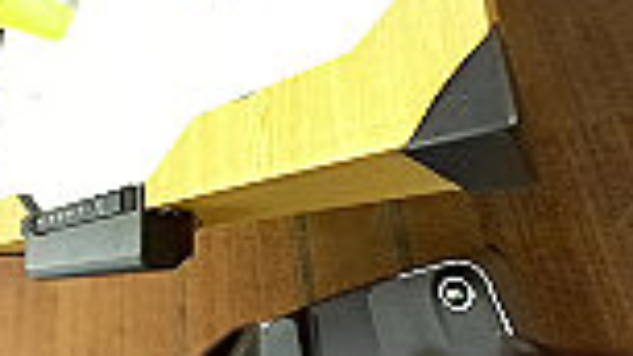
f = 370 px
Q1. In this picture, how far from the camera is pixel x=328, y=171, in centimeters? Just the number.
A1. 23.1

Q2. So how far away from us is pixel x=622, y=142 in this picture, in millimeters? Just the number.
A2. 741

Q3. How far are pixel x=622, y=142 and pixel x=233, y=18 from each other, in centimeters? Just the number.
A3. 83.2

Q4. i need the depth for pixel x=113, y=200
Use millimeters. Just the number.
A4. 302

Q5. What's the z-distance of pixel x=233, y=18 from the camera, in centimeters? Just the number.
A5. 25.0

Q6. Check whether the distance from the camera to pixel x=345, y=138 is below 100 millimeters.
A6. no

